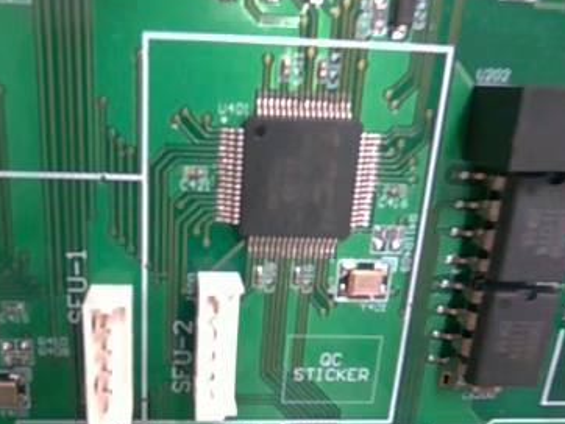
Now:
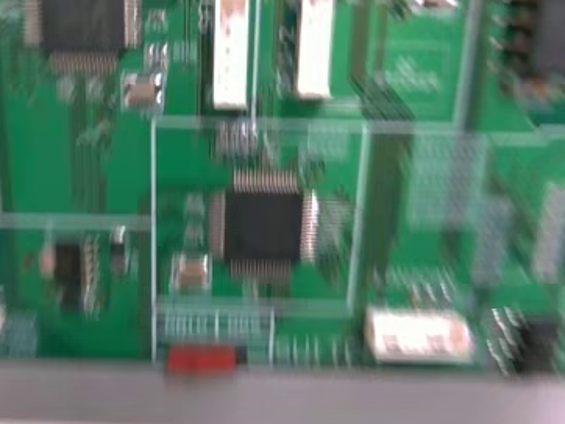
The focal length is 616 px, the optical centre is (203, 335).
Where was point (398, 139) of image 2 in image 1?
out of view
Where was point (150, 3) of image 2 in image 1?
[3, 294]
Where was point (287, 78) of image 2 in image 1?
[186, 377]
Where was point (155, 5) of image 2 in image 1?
[10, 296]
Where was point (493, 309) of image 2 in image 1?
out of view
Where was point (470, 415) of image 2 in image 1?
out of view
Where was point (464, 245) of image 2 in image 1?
out of view
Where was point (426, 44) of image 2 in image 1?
[355, 337]
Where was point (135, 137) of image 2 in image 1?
out of view
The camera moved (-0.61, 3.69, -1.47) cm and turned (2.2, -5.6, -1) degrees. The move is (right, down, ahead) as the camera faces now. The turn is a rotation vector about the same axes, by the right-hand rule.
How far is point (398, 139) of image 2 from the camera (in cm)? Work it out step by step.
In image 1: out of view, so can't triangulate
Depth by eye ≈ 7.5 cm
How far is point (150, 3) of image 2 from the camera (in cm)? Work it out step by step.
In image 1: (3, 294)
Lens distortion: small
Without the rotation = (3, 294) rotated by (-2.2, 5.6, 1) degrees = (69, 316)
Shift in y = 316 − 3 = 313 px
Pixels from centre = 316 − 335 = -19 px
Depth = (focal length × move down − pixels from centre × move ahead) ÷ shift = (616 × 3.69 − (-19) × (-1.47)) ÷ 313 = (2273.04 − 27.93) ÷ 313 = 2245.11 ÷ 313 = 7.2 cm
